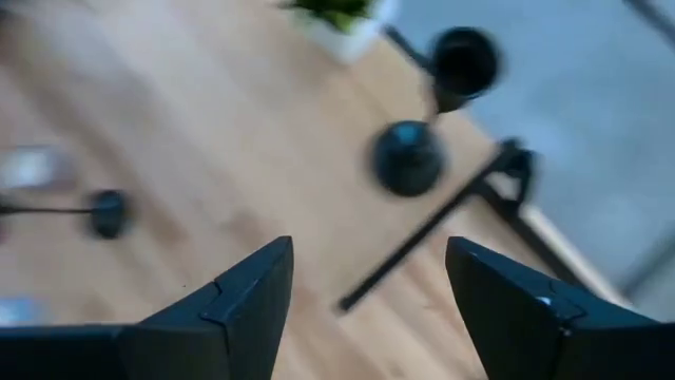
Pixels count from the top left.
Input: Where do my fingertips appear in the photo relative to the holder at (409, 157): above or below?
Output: The fingertips appear below the holder at (409, 157) in the photo.
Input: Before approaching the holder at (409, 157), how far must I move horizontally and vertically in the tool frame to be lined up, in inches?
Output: The in-plane displacement from the gripper axis to the holder at (409, 157) amounts to 1.8 inches to the right and 0.8 inches down.
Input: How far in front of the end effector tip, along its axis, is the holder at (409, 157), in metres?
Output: 0.195 metres.
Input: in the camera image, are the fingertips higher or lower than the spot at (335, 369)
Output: The fingertips are higher in the camera image.
